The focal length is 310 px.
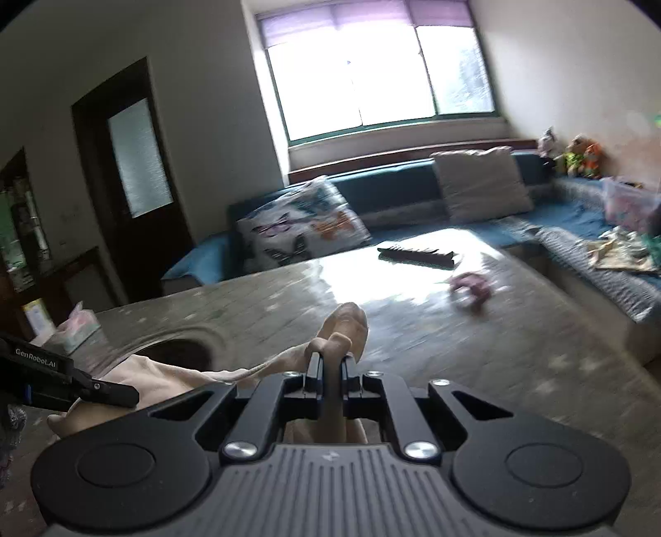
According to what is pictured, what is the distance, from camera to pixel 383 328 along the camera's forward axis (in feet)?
1.247

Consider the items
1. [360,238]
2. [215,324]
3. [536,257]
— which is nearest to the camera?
[215,324]

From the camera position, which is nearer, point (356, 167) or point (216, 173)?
point (216, 173)

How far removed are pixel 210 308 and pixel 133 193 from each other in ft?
8.024

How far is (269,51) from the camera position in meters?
2.135

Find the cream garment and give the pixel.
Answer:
(345, 326)

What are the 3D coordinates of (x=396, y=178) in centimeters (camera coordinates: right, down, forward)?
(41.3, -68.5, 182.3)

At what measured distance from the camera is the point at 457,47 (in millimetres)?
2084

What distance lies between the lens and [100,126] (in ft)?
6.125

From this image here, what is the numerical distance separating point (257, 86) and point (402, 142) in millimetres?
1314

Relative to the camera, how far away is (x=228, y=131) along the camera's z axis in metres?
1.808

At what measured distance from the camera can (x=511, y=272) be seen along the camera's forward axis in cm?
42.1

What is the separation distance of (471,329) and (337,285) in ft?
0.827

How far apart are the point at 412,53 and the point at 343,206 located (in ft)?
6.155

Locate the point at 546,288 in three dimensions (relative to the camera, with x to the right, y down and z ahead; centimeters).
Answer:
(30.6, 0.3, 35.7)

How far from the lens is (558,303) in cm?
32.0

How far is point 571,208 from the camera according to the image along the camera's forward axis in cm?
145.6

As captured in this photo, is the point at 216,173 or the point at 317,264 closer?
the point at 317,264
